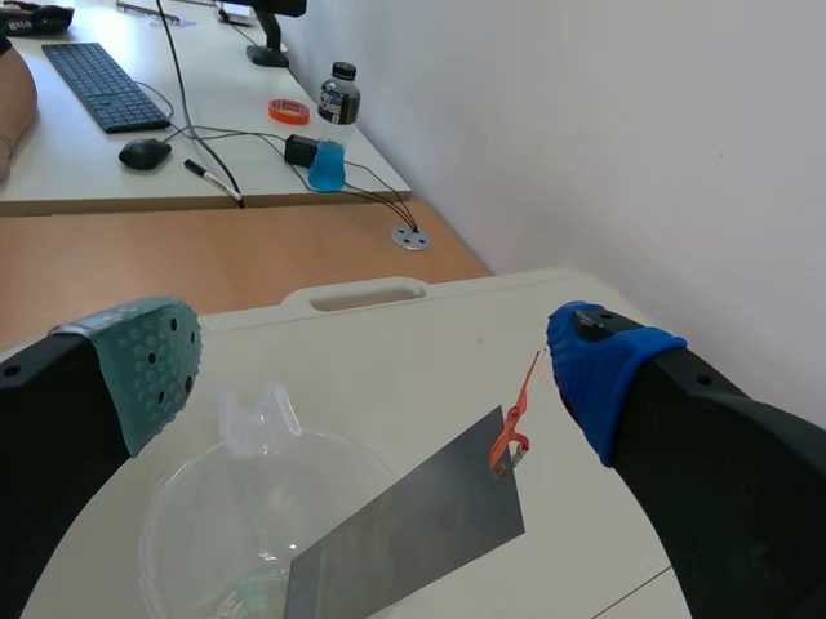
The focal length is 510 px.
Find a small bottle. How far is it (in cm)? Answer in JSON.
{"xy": [340, 102], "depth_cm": 82.2}
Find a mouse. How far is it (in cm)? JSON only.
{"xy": [142, 154], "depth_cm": 81.3}
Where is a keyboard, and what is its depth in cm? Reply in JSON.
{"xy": [101, 84], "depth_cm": 96.5}
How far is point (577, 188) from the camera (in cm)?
70.8
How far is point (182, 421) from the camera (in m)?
0.287
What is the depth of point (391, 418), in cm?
33.1
